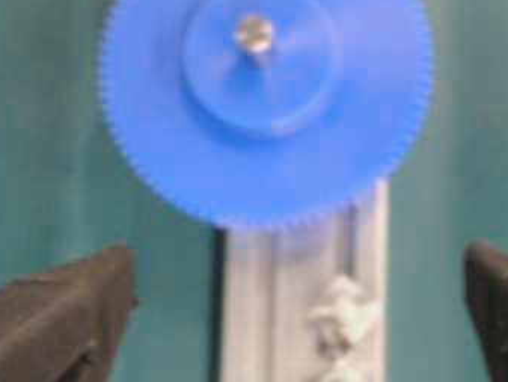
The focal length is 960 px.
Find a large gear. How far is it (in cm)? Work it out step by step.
Position in the image: (264, 58)
Edge pixels: (100, 70), (430, 70)
Size in the image = 430 − 100 = 330 px
Real size ≈ 12.2 cm
Distance from the camera = focal length × real size / size in the image = 960 × 12.2 / 330 = 35.5 cm
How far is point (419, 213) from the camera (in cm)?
38.9
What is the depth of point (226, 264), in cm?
36.3
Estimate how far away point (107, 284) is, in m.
0.151
